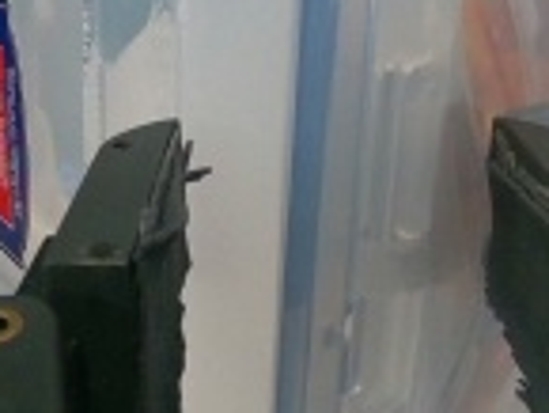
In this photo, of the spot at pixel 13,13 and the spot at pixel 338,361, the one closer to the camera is the spot at pixel 338,361.
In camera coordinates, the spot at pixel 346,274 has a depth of 8.9 cm.
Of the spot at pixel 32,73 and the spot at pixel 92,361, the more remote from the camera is the spot at pixel 32,73.
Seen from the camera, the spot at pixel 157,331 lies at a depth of 7.7 cm.
